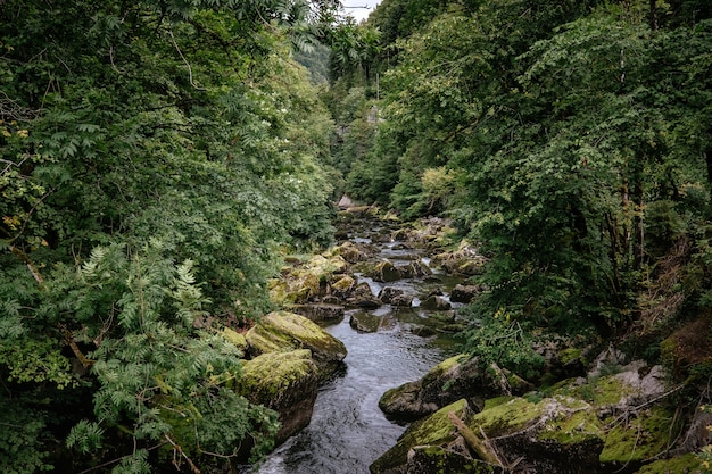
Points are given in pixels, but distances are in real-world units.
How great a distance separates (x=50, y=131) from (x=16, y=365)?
7.59 feet

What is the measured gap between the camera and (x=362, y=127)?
201ft

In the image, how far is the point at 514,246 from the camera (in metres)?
8.44

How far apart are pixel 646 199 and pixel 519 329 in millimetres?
4184

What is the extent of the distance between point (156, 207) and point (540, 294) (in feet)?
23.9

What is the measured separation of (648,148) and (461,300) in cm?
1367

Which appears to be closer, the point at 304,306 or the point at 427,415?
the point at 427,415

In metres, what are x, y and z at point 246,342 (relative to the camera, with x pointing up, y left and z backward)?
(-2.93, 3.04, -11.51)

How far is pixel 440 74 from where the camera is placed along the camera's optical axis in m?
8.51

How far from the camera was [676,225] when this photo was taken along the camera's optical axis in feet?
27.6

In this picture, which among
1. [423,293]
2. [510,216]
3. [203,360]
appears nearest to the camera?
[203,360]

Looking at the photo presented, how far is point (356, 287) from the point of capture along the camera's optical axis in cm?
2158

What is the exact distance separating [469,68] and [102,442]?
9.24 m

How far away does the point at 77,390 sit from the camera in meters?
5.60

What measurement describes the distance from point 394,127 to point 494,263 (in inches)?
141

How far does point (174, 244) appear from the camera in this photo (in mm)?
4965

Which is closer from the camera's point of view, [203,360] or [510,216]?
[203,360]

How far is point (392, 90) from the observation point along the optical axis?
9961 mm

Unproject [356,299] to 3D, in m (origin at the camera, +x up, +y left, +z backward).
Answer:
(-3.01, -0.03, -19.95)

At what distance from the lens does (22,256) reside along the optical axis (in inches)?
173

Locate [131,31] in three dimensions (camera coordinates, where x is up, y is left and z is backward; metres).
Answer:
(2.97, 3.24, -5.99)

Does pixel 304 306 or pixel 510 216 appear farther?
pixel 304 306

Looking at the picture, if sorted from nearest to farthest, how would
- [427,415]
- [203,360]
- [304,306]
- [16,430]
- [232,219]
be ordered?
[203,360] < [16,430] < [232,219] < [427,415] < [304,306]
